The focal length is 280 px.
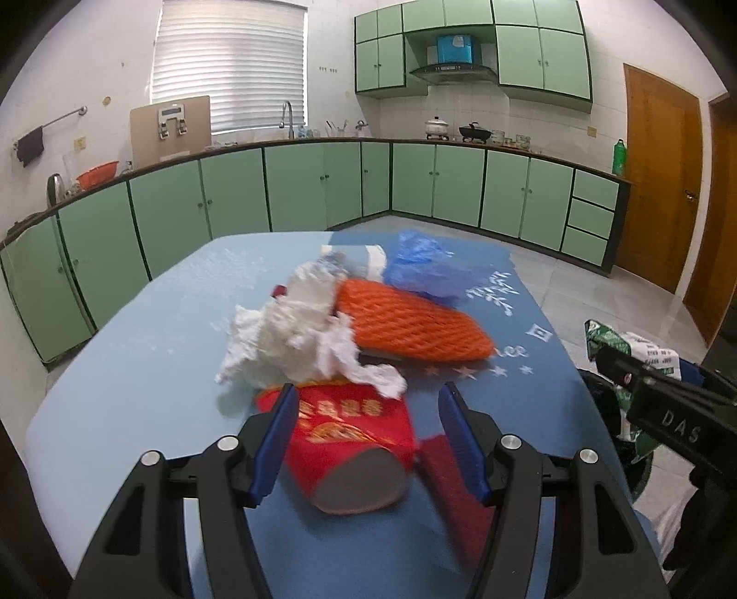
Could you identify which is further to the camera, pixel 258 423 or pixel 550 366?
pixel 550 366

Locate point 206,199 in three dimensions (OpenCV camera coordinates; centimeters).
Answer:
(-93.7, -66.0, 133.5)

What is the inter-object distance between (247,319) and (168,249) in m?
1.53

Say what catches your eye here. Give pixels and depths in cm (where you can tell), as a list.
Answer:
- blue plastic bag (429, 272): 19.7 cm
- wooden door (663, 175)
- red paper cup (350, 429): 15.7 cm
- orange foam net (410, 323)
- blue table (161, 346): 24.5 cm

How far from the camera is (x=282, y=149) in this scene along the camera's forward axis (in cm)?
156.5

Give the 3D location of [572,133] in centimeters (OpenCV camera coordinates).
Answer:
(179.8, -159.1, 160.4)

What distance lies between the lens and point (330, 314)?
187 mm

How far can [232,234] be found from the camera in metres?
1.57

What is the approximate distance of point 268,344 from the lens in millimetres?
173

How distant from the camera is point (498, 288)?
1.121 feet

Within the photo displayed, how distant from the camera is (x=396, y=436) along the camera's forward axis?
15.6cm

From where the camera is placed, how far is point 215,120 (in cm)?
151.5

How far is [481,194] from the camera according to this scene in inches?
80.18

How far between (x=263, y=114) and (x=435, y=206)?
171.9cm

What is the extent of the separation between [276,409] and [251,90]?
2540 mm

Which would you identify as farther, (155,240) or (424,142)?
(424,142)

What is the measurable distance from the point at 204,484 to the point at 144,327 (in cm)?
32.4

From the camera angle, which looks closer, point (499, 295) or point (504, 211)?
point (499, 295)
